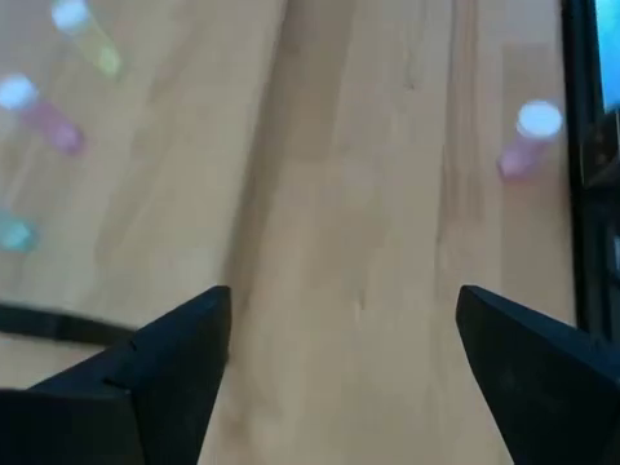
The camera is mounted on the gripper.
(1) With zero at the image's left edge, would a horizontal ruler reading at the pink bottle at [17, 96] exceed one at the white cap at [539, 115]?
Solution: no
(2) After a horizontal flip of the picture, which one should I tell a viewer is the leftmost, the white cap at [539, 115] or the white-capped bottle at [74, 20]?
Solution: the white cap
